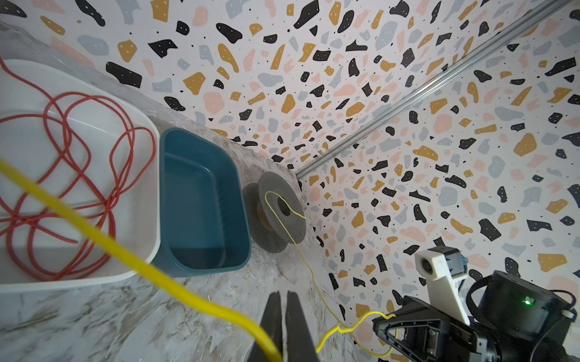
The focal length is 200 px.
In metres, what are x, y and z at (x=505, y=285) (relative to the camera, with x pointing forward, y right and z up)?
(0.264, 0.285, -0.114)

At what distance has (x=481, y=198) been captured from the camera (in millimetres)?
611

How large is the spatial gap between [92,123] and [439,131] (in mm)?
900

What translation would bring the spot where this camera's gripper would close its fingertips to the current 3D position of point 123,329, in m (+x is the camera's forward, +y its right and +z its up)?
(0.151, -0.195, -0.105)

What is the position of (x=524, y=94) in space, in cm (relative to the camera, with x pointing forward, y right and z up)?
(59.2, 69.2, 26.1)

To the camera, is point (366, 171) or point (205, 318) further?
point (366, 171)

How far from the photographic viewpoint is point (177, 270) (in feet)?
0.881

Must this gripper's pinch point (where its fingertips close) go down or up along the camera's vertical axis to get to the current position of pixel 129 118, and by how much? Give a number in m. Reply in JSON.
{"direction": "up", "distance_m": 0.156}

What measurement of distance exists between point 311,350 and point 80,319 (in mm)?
294

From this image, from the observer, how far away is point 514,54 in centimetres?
60.9

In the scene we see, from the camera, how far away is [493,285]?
0.276 meters

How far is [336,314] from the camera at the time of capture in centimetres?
65.1

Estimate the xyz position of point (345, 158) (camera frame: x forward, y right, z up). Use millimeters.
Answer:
(846, 248, 125)

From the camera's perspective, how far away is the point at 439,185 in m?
0.670

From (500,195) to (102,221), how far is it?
91.8cm

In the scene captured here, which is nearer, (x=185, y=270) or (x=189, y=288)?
(x=185, y=270)

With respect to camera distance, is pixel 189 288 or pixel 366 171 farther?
pixel 366 171

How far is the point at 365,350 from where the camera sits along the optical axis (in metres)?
0.685

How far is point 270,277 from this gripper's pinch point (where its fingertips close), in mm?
417

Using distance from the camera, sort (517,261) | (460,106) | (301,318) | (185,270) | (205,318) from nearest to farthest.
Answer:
(301,318) → (185,270) → (205,318) → (517,261) → (460,106)

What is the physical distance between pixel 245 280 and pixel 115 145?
312mm

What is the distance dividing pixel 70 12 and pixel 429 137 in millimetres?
914

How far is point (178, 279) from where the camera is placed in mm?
320

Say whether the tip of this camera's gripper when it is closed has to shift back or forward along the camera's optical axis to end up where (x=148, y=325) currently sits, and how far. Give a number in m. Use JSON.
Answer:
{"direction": "forward", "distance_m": 0.171}

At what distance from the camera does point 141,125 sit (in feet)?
1.068

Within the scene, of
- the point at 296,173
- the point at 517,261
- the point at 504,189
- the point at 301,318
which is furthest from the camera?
the point at 296,173

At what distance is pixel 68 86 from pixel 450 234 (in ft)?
3.004
